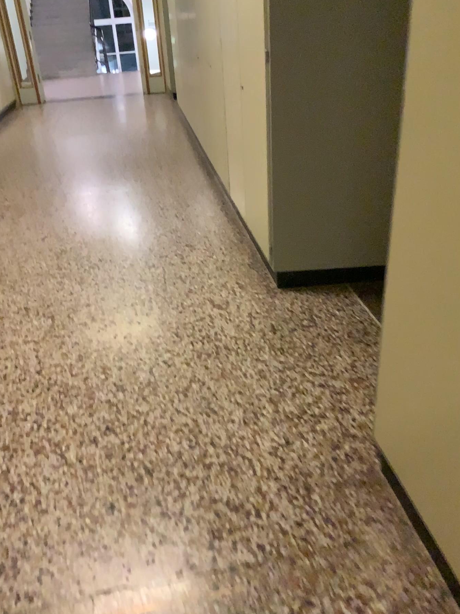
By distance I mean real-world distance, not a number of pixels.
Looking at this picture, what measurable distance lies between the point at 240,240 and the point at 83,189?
1899 mm

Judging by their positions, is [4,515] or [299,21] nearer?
[4,515]

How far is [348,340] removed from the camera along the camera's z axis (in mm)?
2471

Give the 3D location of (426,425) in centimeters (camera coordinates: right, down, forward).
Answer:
(48, 29, 134)

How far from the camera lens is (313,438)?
6.38ft

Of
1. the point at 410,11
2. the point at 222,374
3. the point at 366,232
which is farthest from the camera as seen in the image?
the point at 366,232

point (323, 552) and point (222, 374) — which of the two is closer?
point (323, 552)

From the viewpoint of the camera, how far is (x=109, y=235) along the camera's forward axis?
378 centimetres

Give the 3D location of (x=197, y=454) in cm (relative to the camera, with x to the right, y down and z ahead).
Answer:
(-11, 51, 191)

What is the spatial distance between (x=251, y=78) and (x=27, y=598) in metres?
2.46

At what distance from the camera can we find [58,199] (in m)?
4.55

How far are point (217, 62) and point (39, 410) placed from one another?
2831 mm

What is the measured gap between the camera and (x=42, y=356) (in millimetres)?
2509

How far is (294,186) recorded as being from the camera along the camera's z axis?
2.69 metres

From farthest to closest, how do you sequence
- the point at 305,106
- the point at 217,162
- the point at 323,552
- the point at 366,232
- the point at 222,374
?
the point at 217,162, the point at 366,232, the point at 305,106, the point at 222,374, the point at 323,552

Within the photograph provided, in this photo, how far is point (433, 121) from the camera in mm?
1109

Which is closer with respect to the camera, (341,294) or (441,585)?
(441,585)

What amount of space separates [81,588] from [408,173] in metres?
1.37

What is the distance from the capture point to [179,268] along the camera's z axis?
324 centimetres

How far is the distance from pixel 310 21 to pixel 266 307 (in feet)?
4.31

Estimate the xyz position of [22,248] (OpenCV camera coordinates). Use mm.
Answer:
(-1398, -395, 3671)

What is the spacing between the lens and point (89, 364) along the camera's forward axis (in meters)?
2.43

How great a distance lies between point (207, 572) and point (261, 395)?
79 centimetres
